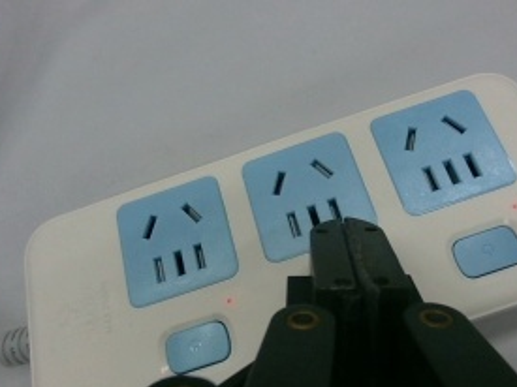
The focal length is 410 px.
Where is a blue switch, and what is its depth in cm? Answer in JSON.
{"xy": [487, 250], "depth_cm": 11.1}
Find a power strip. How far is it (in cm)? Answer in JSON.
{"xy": [158, 267], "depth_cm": 12.0}
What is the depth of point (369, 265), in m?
0.081
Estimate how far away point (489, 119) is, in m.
0.123
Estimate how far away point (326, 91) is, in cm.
17.0
